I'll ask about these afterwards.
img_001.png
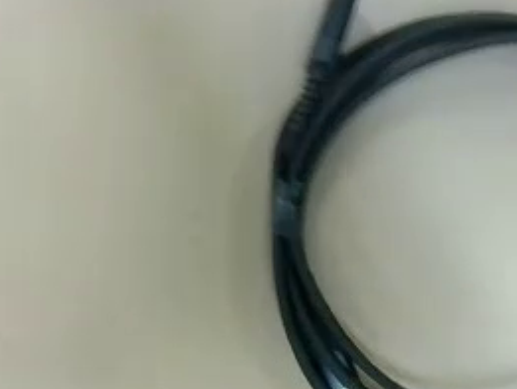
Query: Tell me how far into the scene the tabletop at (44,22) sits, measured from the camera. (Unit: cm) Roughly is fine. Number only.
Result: 28
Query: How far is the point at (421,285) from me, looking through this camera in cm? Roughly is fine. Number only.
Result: 26
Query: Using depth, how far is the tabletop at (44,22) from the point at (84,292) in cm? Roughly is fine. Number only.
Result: 11
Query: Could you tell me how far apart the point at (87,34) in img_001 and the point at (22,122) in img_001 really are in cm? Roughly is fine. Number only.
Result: 4
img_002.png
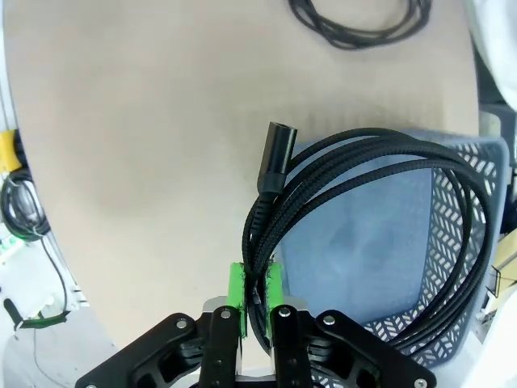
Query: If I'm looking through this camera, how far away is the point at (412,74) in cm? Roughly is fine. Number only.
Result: 28
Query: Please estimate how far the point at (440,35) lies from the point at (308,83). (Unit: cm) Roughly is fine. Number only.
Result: 19
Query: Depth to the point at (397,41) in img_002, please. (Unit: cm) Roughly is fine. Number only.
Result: 27
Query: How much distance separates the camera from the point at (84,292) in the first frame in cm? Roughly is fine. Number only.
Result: 28
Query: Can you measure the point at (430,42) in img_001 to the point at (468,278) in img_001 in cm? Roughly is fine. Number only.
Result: 9
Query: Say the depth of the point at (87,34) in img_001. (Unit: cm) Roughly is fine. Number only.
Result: 28
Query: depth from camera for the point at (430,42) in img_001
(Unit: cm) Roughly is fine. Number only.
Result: 25
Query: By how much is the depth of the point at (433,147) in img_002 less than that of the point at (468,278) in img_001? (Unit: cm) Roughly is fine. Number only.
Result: 13
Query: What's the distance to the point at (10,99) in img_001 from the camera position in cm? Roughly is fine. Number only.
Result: 28
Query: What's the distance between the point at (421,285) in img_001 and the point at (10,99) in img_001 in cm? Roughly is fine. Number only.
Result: 18
